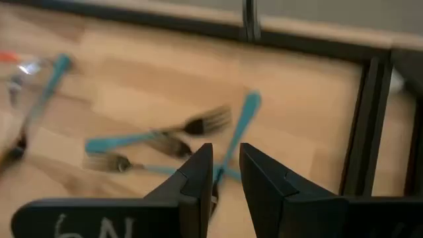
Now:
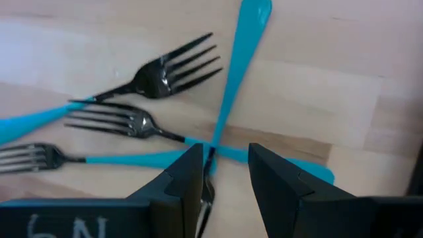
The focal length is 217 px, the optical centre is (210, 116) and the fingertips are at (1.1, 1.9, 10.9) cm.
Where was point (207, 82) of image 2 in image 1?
[223, 131]
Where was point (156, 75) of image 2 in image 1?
[197, 122]
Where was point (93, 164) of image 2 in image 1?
[147, 172]
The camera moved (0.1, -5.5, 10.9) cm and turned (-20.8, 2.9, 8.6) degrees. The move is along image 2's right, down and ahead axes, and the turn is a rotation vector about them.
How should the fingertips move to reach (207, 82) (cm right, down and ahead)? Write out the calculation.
Same point in image 1: (223, 131)
Lens distortion: small
Corrected for the turn = (223, 131) rotated by (20.8, -2.9, -8.6) degrees = (208, 49)
Parallax in y = 49 - 82 = -33 px
Pixels from centre = 49 - 116 = -67 px
Depth = (focal length × move down - pixels from centre × move ahead) / parallax = (217 × (-5.5) - (-67) × 10.9) / (-33) = (-1193.5 - (-730.3)) / (-33) = -463.2 / (-33) = 14.0 cm
Right of the camera = (x - centre x) × depth / focal length = (207 - 210) × 14.0 / 217 = -0.2 cm
Down from the camera = (y - centre y) × depth / focal length = (82 - 116) × 14.0 / 217 = -2.2 cm
Offset = (right, down, depth) - fingertips = (-0.2, -2.2, 14.0) - (1.1, 1.9, 10.9) = (-1.3, -4.1, 3.1) cm
Would closing now pinch that exact spot? no
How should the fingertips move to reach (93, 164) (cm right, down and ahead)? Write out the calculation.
Same point in image 1: (147, 172)
Lens distortion: small
Corrected for the turn = (147, 172) rotated by (20.8, -2.9, -8.6) degrees = (140, 102)
Parallax in y = 102 - 164 = -62 px
Pixels from centre = 102 - 116 = -14 px
Depth = (focal length × move down - pixels from centre × move ahead) / parallax = (217 × (-5.5) - (-14) × 10.9) / (-62) = (-1193.5 - (-152.6)) / (-62) = -1040.9 / (-62) = 16.8 cm
Right of the camera ≈ -9.2 cm
Down from the camera ≈ 3.8 cm
Offset = (right, down, depth) - fingertips = (-9.2, 3.8, 16.8) - (1.1, 1.9, 10.9) = (-10.3, 1.9, 5.9) cm
Would closing now pinch that exact spot? no
